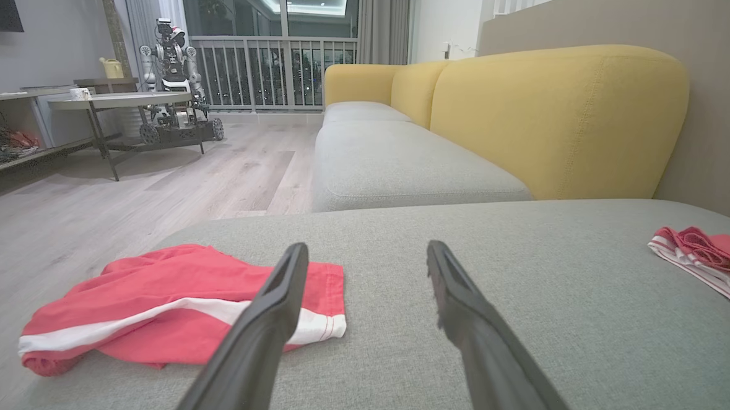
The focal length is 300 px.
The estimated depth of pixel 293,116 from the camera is 392 centimetres.
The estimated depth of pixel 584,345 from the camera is 26 centimetres.
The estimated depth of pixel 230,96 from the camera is 398 centimetres.
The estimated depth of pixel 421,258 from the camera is 37 centimetres.
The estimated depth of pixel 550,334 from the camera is 27 centimetres.
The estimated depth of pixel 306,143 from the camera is 284 centimetres.
